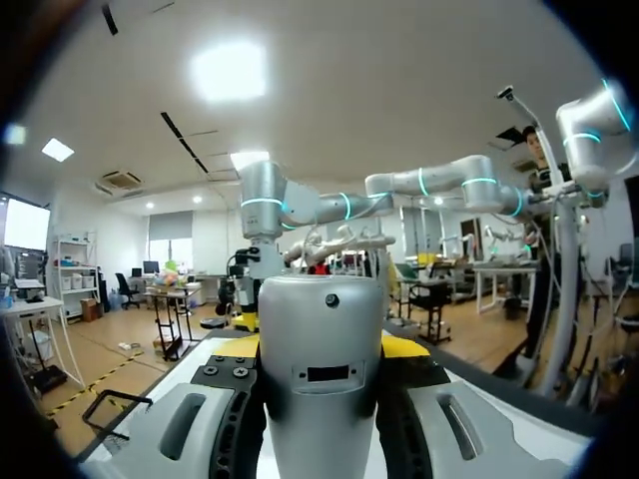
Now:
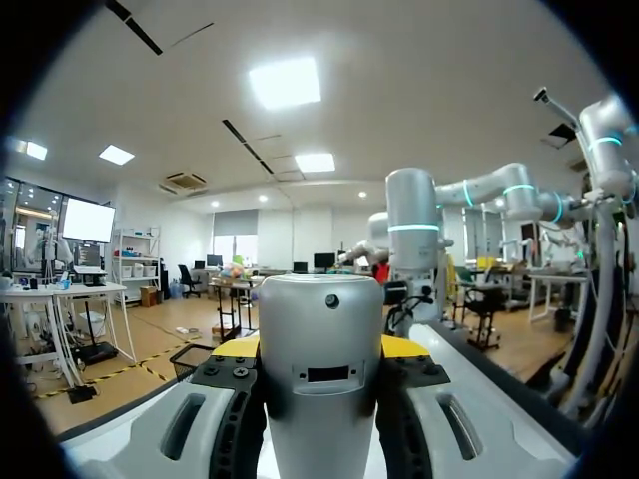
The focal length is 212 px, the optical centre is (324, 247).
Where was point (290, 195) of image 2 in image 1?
[224, 195]
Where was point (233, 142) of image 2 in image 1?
[170, 137]
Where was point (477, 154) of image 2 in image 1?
[419, 153]
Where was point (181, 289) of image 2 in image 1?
[120, 300]
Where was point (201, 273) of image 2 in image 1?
[138, 282]
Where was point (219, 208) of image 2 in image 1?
[154, 210]
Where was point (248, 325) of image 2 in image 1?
[188, 336]
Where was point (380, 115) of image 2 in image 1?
[323, 111]
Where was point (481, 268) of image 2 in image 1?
[422, 264]
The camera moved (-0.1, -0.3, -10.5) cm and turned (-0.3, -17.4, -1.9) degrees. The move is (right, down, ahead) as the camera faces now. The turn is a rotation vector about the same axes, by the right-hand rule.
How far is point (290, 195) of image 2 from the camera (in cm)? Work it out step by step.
Same point in image 1: (224, 195)
Lens distortion: too large to triangulate
Estimated depth: about 461.6 cm
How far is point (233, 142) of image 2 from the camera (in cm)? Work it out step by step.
Same point in image 1: (170, 137)
Lens distortion: too large to triangulate
Estimated depth: about 247.3 cm
